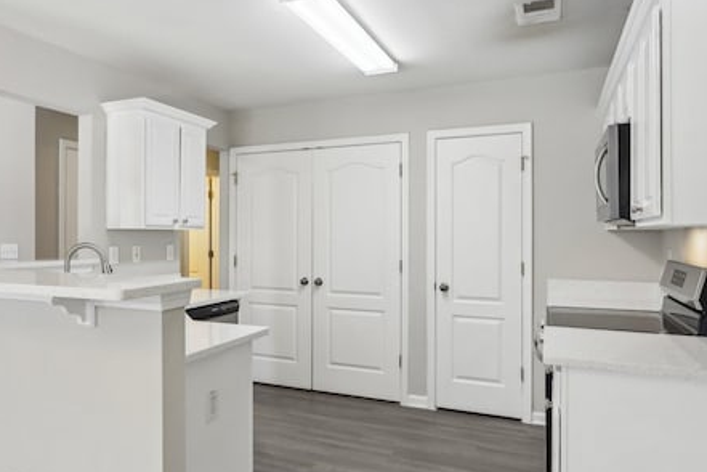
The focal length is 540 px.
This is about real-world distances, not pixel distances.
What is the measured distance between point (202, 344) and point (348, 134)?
2.84m

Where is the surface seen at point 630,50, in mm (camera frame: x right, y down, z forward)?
(1121, -758, 2307)

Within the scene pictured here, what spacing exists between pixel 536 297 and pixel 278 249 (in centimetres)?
215

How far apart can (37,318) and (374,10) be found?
213 cm

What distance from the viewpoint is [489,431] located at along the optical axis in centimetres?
382

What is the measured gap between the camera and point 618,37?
3.24 metres

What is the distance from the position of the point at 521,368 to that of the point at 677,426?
2315 mm

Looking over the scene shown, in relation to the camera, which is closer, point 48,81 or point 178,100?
point 48,81

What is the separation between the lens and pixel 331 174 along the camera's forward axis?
459cm

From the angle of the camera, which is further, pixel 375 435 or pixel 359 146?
pixel 359 146

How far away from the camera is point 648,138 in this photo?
1982 millimetres

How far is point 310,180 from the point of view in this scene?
4652mm

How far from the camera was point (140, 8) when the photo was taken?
2592 mm

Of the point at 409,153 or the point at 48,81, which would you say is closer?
the point at 48,81

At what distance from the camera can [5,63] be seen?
270 cm

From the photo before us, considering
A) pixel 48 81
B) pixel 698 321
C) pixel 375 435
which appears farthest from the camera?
pixel 375 435

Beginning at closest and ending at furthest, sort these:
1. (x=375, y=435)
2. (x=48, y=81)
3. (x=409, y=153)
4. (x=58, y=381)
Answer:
1. (x=58, y=381)
2. (x=48, y=81)
3. (x=375, y=435)
4. (x=409, y=153)

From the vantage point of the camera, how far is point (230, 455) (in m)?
2.20

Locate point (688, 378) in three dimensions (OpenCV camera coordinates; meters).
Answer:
(1.02, 0.44, 1.77)

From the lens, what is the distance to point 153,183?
344 cm

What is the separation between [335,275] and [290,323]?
61cm

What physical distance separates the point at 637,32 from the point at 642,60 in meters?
0.13

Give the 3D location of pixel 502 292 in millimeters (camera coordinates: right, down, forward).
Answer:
(1088, 420, 4113)
